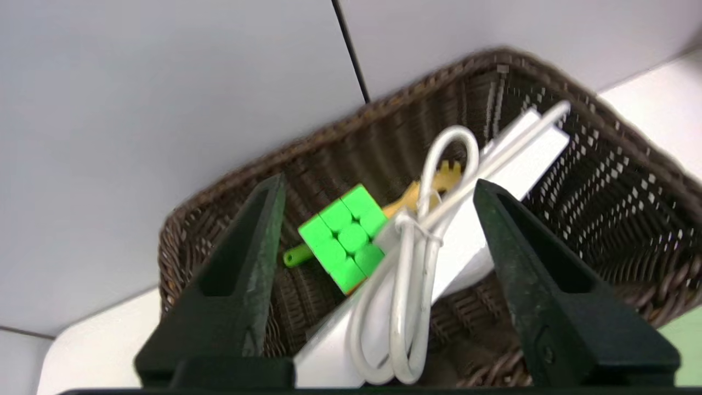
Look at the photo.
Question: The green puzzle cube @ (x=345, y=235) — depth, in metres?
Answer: 0.243

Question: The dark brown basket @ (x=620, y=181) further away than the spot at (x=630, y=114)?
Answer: No.

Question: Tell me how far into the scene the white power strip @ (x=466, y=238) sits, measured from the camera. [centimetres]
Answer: 19.9

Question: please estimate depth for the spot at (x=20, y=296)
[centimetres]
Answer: 31.2

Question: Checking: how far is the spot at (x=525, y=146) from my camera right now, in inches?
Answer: 8.2

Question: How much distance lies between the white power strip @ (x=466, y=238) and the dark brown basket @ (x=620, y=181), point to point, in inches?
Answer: 3.8

